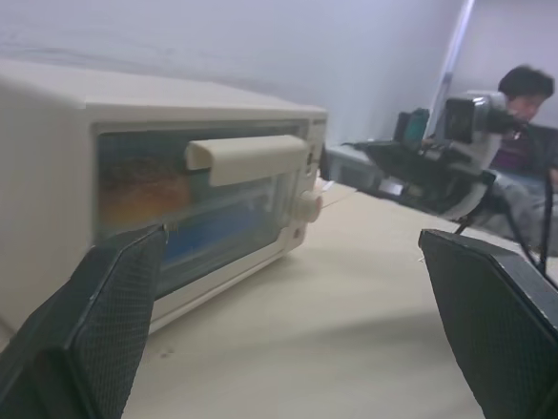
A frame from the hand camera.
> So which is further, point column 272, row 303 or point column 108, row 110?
point column 272, row 303
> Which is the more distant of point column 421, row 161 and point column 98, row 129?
point column 421, row 161
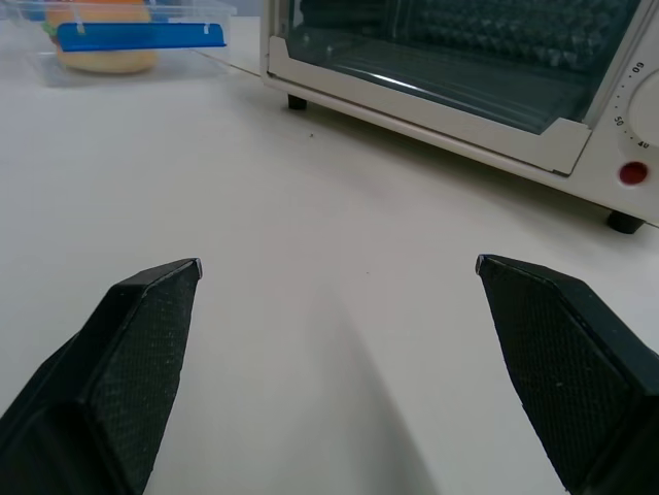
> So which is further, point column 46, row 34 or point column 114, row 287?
point column 46, row 34
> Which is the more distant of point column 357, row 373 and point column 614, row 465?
point column 357, row 373
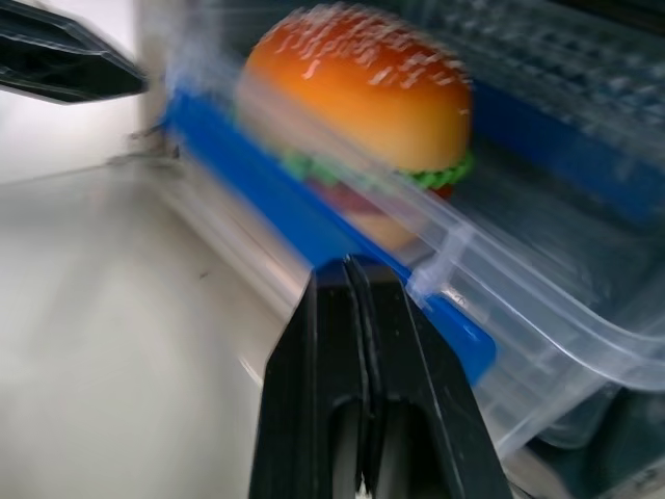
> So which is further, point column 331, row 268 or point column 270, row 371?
point column 331, row 268
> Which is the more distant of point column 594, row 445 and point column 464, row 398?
point column 594, row 445
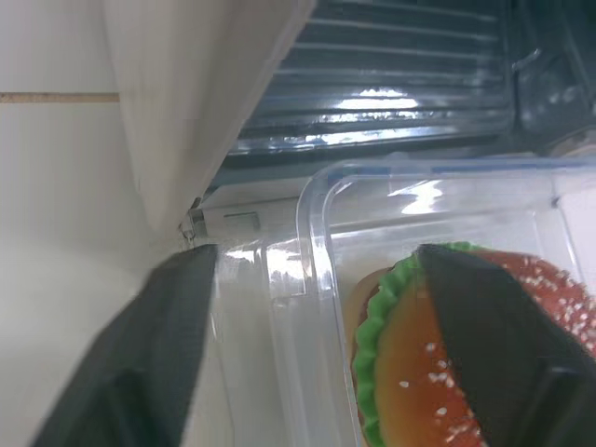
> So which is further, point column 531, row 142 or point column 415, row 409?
point column 531, row 142
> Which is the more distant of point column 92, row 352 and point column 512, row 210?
point column 512, row 210
